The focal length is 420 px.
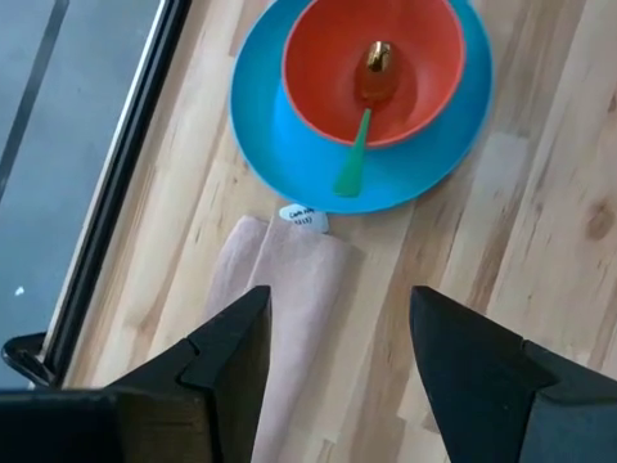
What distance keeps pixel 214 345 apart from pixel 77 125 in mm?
1876

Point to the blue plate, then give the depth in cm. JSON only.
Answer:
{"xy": [262, 108], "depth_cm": 44.0}

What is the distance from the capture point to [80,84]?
1670 millimetres

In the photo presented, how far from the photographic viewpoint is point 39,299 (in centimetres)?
163.5

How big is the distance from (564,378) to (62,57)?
2092 millimetres

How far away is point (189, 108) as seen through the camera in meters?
0.481

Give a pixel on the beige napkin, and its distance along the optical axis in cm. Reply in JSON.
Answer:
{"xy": [288, 302], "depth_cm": 41.1}

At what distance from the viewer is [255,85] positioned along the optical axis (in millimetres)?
439

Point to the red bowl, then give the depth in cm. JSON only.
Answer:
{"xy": [429, 53], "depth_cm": 38.1}

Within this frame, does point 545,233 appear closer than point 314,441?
Yes

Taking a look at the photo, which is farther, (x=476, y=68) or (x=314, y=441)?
(x=314, y=441)

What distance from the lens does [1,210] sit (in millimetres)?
1730

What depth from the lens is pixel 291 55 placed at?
0.366 m

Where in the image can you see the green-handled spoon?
(361, 122)

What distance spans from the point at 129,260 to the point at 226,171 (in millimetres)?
157

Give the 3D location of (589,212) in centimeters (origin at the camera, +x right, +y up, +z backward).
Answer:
(24.5, 1.6, -36.0)

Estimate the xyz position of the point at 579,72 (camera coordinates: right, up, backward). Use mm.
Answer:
(247, 145, -376)

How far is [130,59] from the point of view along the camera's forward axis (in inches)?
63.34

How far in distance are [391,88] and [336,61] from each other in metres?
0.060

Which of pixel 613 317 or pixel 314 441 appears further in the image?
pixel 314 441

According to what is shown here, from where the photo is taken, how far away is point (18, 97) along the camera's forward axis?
1760mm
